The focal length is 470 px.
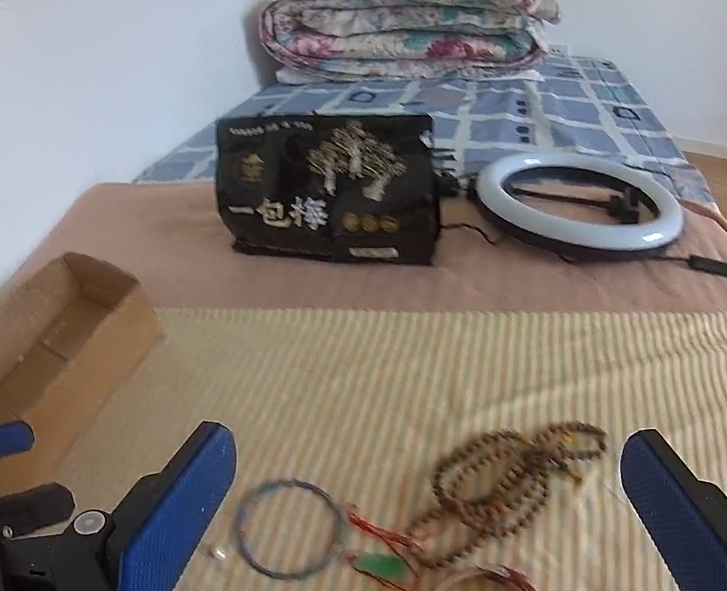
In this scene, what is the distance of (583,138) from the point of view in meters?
0.72

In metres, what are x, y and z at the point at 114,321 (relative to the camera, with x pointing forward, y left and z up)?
(0.358, 0.214, -0.022)

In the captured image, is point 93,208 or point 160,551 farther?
point 93,208

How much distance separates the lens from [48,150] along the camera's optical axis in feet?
2.00

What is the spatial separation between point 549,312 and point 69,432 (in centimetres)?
42.7

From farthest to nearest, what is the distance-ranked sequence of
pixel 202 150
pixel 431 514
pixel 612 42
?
pixel 612 42, pixel 202 150, pixel 431 514

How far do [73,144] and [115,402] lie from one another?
1.772 ft

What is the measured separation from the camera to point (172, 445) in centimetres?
32.5

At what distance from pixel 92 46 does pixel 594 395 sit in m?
0.90

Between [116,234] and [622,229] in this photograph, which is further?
[116,234]

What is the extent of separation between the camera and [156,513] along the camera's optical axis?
0.07m

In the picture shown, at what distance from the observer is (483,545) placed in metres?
0.24

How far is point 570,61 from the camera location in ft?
4.00

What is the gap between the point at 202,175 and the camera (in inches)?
29.34

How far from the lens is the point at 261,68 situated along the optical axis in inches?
46.47

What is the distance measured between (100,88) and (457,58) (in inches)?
31.87

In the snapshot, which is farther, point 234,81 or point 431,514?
point 234,81

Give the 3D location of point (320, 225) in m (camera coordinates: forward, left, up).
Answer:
(0.465, 0.044, 0.070)

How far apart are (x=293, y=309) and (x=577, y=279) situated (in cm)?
27.2

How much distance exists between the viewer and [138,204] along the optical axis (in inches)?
25.76

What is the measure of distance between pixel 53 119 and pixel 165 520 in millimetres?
789

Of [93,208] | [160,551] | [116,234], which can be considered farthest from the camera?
[93,208]

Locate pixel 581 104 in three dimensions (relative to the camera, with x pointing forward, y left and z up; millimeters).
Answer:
(878, -467, 421)
